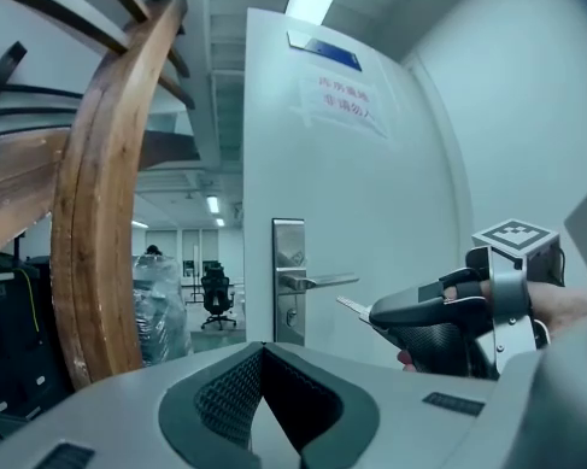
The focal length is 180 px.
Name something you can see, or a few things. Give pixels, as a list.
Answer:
- key [353,306]
- plate [289,280]

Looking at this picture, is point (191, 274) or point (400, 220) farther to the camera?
point (191, 274)

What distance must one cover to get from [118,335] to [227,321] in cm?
293.8

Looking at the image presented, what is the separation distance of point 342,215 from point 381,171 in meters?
0.201

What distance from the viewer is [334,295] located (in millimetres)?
399

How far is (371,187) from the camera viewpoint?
0.475m

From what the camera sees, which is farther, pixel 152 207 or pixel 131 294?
pixel 152 207

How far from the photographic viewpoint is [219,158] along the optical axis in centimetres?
213.5

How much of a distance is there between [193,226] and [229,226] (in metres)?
0.687

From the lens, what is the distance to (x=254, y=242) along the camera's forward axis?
1.136 feet

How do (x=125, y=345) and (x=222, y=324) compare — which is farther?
(x=222, y=324)

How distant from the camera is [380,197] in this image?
19.00 inches

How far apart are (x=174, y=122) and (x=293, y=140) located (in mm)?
2270

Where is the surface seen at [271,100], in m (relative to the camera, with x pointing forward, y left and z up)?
(0.397, 0.041, 0.328)

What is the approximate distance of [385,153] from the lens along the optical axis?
1.693 ft

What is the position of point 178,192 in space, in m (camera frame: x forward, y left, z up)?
(2.882, 2.038, 0.820)

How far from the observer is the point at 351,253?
426 mm

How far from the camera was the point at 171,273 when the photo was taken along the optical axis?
0.865 metres
